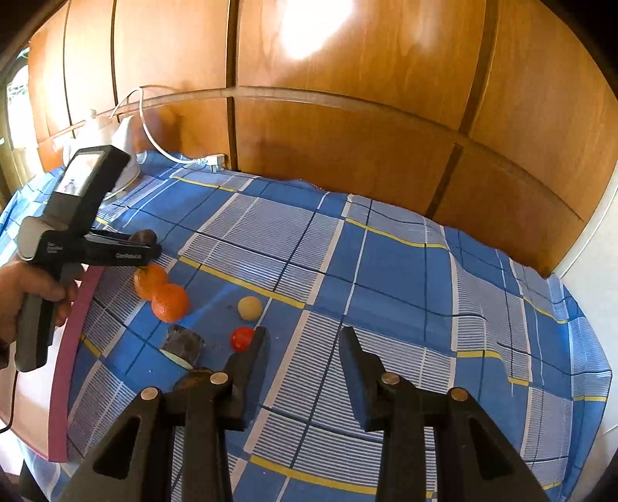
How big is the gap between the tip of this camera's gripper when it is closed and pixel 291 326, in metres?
0.102

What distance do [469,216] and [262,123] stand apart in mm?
409

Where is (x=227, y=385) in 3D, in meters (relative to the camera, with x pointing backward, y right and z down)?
(-0.073, -0.027, 0.040)

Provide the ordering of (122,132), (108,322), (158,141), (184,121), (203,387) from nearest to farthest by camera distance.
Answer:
(203,387), (108,322), (122,132), (184,121), (158,141)

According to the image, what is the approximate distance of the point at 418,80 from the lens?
22.8cm

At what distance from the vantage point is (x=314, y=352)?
212mm

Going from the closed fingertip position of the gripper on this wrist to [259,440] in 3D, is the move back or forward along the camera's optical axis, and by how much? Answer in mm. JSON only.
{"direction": "forward", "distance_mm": 25}

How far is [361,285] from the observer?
10.47 inches

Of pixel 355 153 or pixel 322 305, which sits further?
pixel 355 153

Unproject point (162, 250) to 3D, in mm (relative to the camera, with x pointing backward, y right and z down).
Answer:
(-267, -183, -26)

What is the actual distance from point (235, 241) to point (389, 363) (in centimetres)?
23.1

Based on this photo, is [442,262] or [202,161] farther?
[202,161]

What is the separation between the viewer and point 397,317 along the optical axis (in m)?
0.243

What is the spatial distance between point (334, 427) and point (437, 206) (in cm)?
38.1

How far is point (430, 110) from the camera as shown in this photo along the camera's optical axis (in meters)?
0.256

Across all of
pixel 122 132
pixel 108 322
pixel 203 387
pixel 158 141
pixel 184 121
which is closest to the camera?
pixel 203 387

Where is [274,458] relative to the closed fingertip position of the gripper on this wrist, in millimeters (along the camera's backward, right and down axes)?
(-15, -24, 114)

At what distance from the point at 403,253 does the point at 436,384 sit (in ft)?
0.588

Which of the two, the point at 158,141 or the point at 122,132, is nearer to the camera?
the point at 122,132

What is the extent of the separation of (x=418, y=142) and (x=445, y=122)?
0.059 metres

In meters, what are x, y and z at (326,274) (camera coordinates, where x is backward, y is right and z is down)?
(-0.272, 0.025, 0.006)

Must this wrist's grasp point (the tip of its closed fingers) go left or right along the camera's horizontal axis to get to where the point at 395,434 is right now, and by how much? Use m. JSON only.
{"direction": "right", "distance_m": 0.024}

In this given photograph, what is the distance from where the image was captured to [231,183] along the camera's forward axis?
0.383 m

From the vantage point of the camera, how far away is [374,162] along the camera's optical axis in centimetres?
35.3

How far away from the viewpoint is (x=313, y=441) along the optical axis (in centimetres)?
15.7

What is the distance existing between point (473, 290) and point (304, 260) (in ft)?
0.775

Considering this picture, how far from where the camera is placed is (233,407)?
6.7 cm
